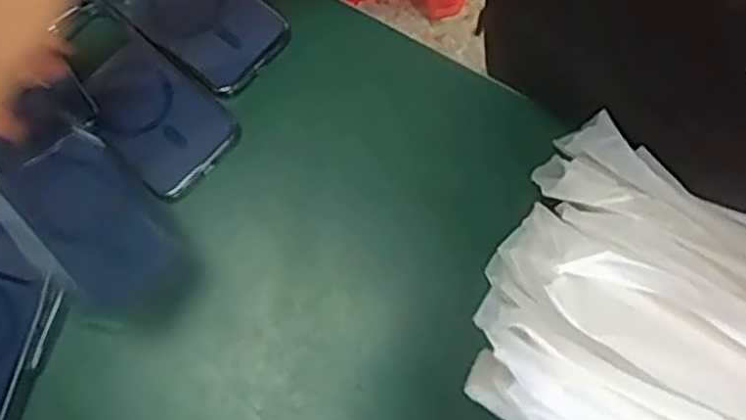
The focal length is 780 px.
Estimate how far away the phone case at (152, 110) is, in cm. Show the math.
Edges: (67, 23), (212, 167)
Actual span ≈ 14.0 cm
Span in the image = sqrt((212 - 67)^2 + (167 - 23)^2) = 204 px
Depth = focal length * actual span / span in the image = 780 * 14.0 / 204 = 53.5 cm
